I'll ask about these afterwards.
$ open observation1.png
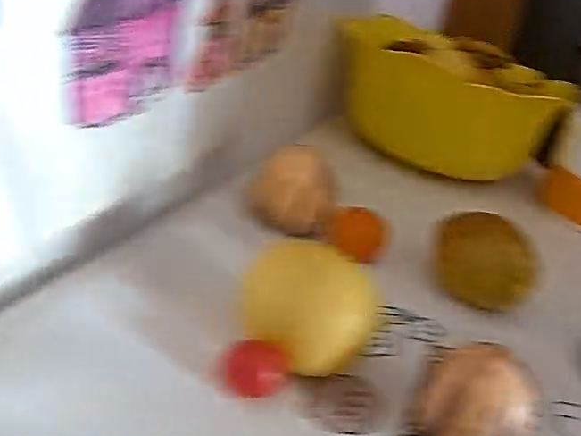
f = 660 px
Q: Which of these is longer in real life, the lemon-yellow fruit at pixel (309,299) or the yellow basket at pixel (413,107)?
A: the yellow basket
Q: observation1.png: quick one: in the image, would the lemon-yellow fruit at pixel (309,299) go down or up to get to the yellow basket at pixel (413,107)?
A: up
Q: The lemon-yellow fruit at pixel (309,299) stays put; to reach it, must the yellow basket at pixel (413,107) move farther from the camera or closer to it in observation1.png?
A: closer
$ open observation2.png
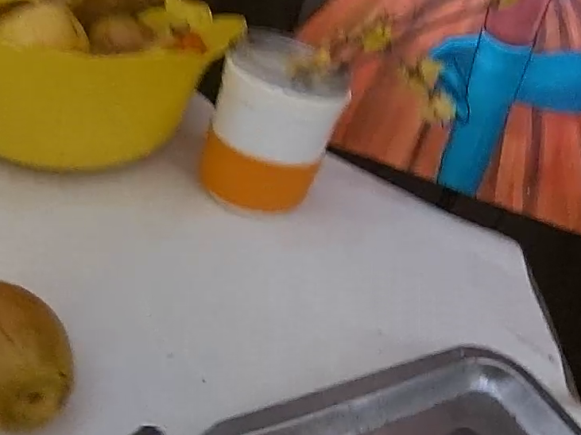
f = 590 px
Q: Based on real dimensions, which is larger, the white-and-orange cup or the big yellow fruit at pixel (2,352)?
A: the white-and-orange cup
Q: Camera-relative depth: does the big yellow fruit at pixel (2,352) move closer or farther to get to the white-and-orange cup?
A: farther
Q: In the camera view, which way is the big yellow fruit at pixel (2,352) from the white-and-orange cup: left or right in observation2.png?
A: left
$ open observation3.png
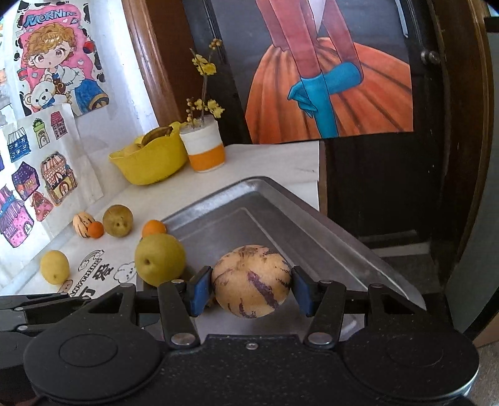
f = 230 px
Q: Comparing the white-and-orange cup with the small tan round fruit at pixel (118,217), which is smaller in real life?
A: the small tan round fruit
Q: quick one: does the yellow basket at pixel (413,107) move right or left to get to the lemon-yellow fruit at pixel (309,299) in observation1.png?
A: left
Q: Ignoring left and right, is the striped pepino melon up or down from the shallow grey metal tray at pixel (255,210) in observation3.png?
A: down
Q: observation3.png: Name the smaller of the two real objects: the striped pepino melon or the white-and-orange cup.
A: the striped pepino melon
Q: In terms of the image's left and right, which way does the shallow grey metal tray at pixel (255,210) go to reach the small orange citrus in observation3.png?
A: left
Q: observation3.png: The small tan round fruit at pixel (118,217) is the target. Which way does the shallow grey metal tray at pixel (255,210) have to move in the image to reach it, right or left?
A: left
